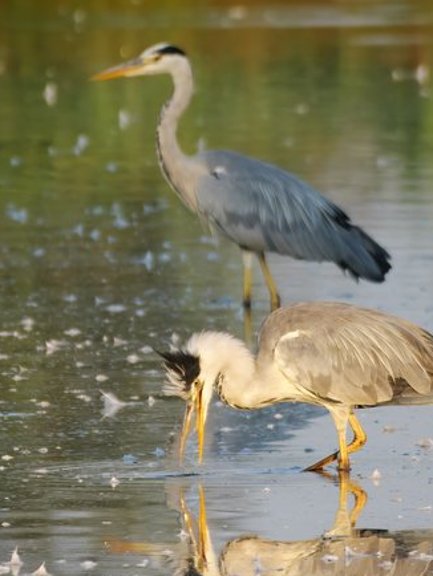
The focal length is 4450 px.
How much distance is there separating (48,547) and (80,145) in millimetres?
24790

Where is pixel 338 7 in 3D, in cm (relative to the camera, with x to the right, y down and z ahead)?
(175, -403, 6392)

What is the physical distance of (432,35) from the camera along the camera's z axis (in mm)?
57471

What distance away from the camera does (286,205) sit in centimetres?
2830

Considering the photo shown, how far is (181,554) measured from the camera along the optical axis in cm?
1707

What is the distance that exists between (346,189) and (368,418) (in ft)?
47.6

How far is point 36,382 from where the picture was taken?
23420mm

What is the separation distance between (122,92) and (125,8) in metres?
14.5

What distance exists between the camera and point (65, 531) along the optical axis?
1763cm

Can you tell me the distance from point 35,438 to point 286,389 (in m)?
1.76

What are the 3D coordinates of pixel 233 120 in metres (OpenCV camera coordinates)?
(0.17, -1.68, 44.62)

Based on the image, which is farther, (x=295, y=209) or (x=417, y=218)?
(x=417, y=218)

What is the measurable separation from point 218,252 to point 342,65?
19.8m

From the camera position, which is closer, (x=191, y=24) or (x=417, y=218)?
(x=417, y=218)

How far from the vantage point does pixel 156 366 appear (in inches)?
958

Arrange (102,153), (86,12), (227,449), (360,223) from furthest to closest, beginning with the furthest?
1. (86,12)
2. (102,153)
3. (360,223)
4. (227,449)

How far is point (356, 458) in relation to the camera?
20.3m

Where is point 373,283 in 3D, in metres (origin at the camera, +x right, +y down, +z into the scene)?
(1.00, -0.03, 28.36)

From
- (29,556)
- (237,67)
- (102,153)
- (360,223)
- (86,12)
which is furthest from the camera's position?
(86,12)

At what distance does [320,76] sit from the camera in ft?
165

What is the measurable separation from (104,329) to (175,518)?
8.32m

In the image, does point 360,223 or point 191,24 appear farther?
point 191,24

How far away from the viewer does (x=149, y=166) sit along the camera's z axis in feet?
130
